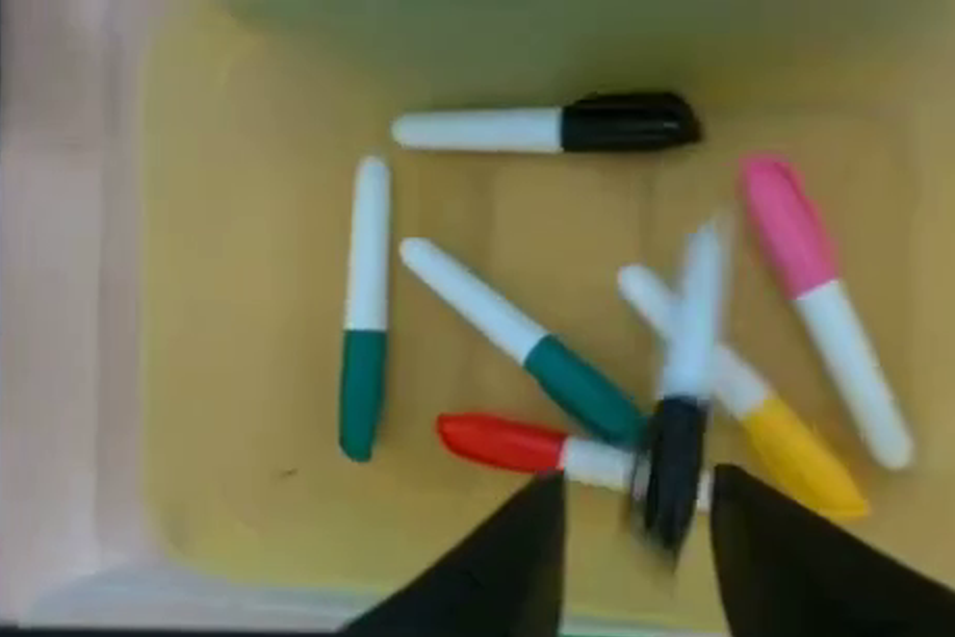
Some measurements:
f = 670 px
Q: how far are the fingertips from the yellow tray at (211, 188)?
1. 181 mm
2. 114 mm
1
